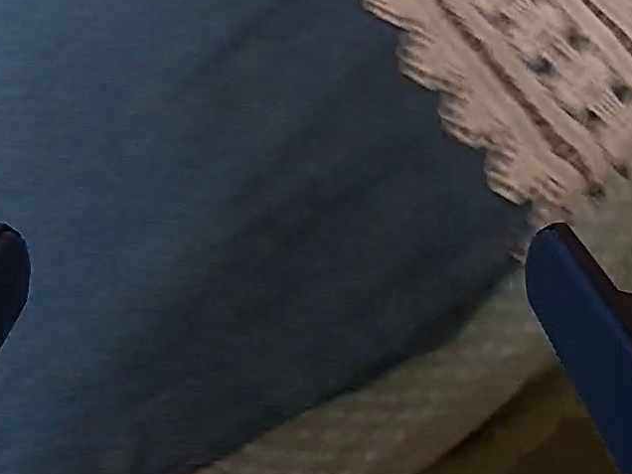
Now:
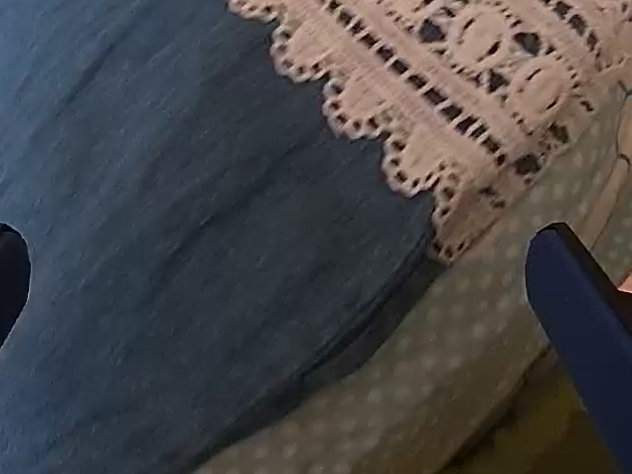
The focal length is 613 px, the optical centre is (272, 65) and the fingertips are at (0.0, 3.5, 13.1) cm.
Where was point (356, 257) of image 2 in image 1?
[458, 248]
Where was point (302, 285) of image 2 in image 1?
[409, 266]
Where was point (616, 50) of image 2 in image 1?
out of view
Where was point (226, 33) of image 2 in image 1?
[360, 32]
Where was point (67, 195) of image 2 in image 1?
[191, 156]
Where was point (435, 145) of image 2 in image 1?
[537, 164]
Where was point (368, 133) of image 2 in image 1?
[482, 144]
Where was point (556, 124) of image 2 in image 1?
[626, 163]
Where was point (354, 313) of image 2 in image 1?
[457, 296]
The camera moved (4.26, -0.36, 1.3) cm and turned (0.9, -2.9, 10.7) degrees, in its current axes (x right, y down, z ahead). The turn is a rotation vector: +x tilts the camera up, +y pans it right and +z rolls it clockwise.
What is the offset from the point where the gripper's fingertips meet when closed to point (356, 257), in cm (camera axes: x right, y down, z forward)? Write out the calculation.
Same point in image 1: (458, 248)
Lens distortion: too large to triangulate
Depth by eye ≈ 12.0 cm
Right of the camera ≈ 1.7 cm
Down from the camera ≈ 3.9 cm
Offset = (right, down, depth) - fingertips = (1.7, 3.9, 12.0) - (0.0, 3.5, 13.1) = (1.7, 0.4, -1.1) cm
Would the fingertips close on that exact spot? yes
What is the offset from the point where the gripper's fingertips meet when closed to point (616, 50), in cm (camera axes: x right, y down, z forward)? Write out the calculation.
Same point in image 1: out of view, so can't triangulate
Depth by eye ≈ 13.2 cm
Right of the camera ≈ 8.4 cm
Down from the camera ≈ -0.4 cm
Offset = (right, down, depth) - fingertips = (8.4, -0.4, 13.2) - (0.0, 3.5, 13.1) = (8.4, -3.9, 0.1) cm
Would the fingertips close on that exact spot? no
